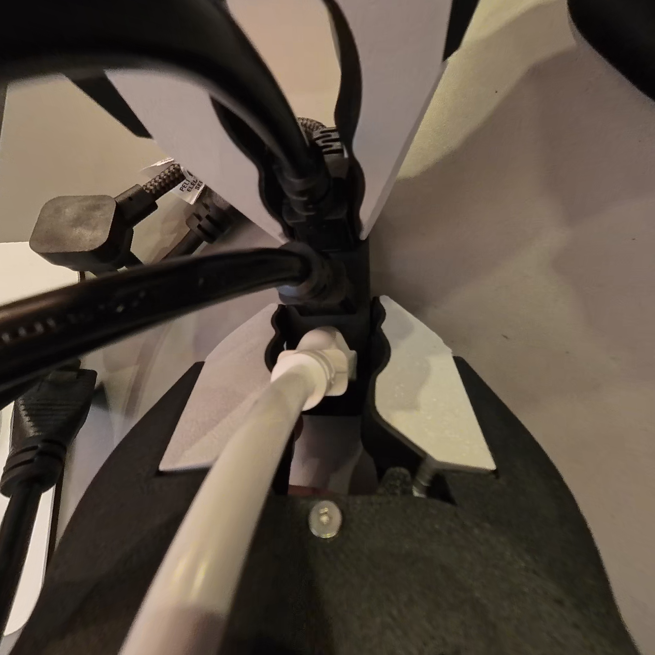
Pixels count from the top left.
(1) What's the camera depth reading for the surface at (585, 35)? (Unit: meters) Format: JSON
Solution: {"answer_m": 0.140}
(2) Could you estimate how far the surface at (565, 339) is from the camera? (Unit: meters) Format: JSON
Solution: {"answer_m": 0.129}
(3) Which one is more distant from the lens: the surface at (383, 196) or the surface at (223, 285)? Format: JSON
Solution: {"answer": "surface at (383, 196)"}
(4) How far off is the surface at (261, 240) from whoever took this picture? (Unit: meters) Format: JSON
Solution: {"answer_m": 0.157}
